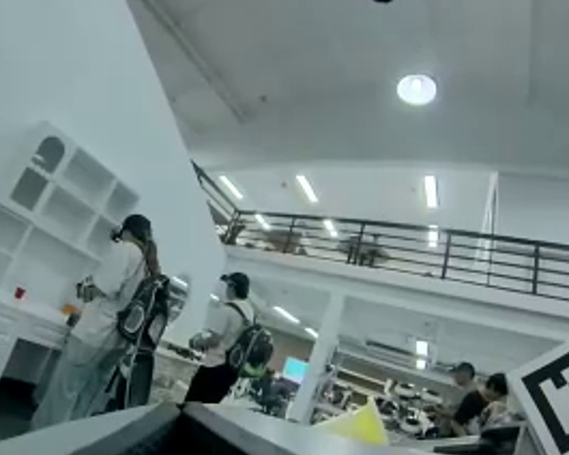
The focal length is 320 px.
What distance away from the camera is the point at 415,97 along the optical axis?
4.426 meters

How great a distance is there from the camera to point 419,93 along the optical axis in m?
4.357

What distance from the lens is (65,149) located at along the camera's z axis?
1.759 metres

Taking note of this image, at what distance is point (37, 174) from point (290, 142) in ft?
18.840

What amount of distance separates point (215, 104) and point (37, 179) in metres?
5.778

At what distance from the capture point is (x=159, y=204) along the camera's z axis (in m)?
2.792

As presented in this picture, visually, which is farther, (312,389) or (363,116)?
(363,116)

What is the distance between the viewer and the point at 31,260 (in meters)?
1.682

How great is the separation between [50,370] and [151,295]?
4.211 ft

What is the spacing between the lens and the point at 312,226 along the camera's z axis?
6.356 metres

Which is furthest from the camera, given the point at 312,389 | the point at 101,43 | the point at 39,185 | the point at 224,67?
the point at 224,67

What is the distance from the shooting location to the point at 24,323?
51.59 inches

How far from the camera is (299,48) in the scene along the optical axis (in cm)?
549.5

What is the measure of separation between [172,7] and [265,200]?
4.811m

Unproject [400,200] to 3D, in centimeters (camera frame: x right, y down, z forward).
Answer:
(266.8, -61.5, 771.7)

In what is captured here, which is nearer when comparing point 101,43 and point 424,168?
point 101,43

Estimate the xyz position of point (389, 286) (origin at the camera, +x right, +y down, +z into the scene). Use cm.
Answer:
(150.3, 81.0, 470.6)
